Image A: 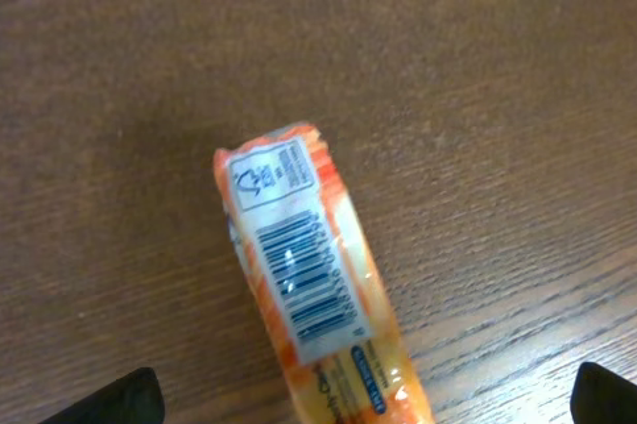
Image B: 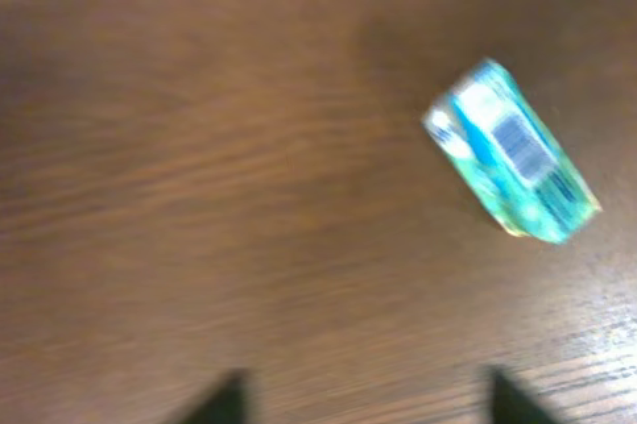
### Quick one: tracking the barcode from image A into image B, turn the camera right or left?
right

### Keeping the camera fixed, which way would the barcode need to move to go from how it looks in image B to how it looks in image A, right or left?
left

